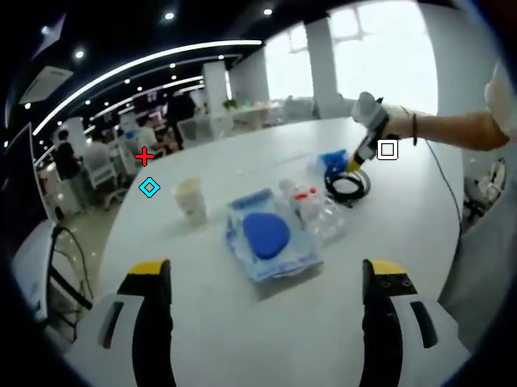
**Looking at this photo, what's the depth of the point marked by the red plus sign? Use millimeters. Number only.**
1877

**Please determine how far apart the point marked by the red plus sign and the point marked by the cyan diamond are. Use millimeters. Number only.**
1844

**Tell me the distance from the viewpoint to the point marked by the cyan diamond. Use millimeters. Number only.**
542

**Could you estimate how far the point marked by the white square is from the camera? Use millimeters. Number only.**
608

